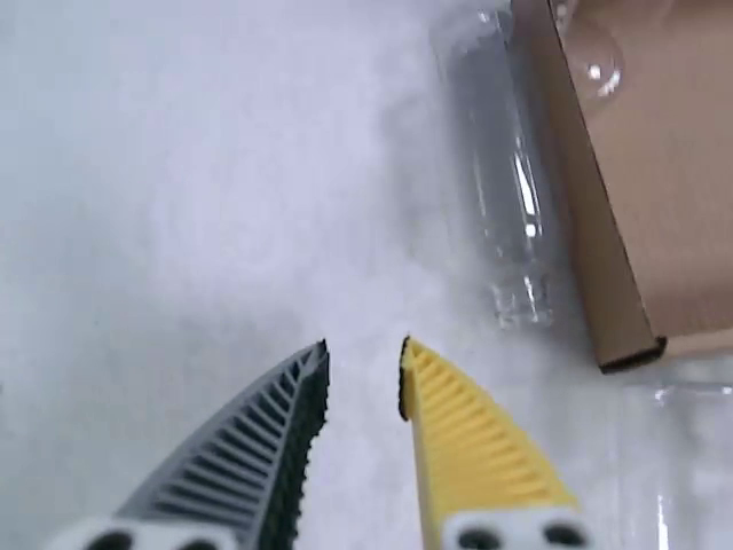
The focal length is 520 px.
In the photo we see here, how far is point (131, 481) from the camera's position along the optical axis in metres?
0.194

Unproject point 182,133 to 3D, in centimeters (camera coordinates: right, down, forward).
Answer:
(-8.6, -6.6, 23.9)

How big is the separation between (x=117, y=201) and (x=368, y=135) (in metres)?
0.116

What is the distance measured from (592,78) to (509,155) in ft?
0.167

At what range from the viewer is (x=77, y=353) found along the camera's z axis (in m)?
0.212

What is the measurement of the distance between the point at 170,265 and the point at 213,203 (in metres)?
0.032

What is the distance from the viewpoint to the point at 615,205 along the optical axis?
0.663ft

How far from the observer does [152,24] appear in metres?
0.262

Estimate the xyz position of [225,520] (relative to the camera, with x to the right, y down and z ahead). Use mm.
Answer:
(-22, 38, 80)

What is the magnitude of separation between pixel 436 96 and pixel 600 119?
0.224ft

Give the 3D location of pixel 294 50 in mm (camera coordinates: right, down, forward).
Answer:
(-35, -106, 244)

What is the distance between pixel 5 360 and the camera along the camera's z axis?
0.215m

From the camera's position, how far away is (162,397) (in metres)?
0.202

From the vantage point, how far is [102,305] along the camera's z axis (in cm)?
21.7

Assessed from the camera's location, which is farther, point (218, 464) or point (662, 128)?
point (662, 128)

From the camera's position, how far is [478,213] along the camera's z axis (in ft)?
0.681

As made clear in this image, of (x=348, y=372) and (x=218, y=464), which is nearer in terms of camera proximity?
(x=218, y=464)

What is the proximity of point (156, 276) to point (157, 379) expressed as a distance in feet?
0.142

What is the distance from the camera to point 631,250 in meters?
0.196
